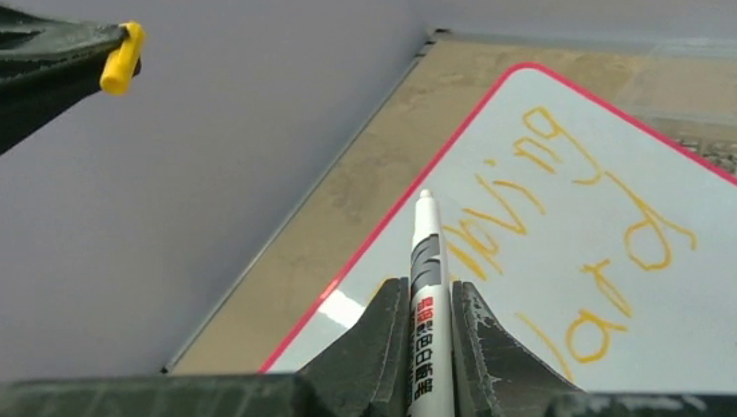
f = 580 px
lens-to-white marker pen at (424, 247) distance	15.4 cm
pixel (693, 243) z-depth	40.2 cm
measured depth of pixel (56, 7)	67.3 cm
Distance (the white marker pen at (424, 247), pixel (598, 171))	32.5 cm
measured depth of pixel (217, 82)	80.0 cm
relative depth pixel (598, 171) wrt pixel (107, 43)	16.0 cm
measured distance pixel (693, 243) to pixel (452, 189)	18.4 cm
